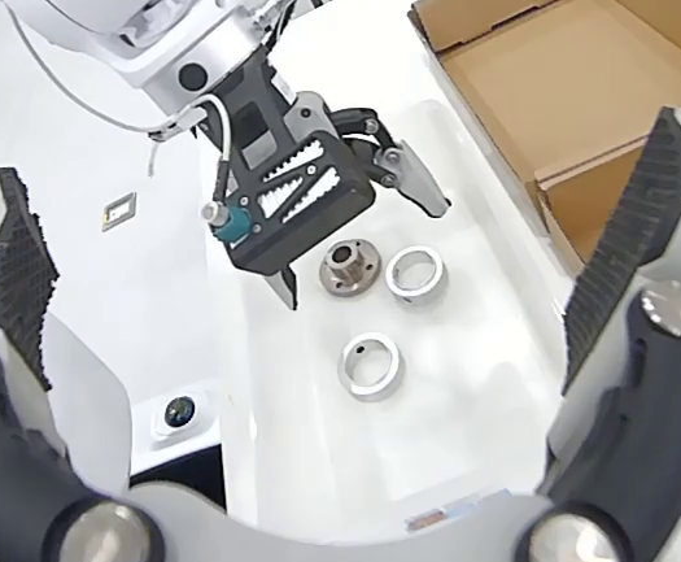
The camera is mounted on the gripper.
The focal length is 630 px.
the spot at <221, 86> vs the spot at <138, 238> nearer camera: the spot at <221, 86>
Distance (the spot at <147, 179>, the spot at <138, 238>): 26 centimetres
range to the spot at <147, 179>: 200 centimetres
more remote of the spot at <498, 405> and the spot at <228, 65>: the spot at <498, 405>
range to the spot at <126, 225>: 191 centimetres
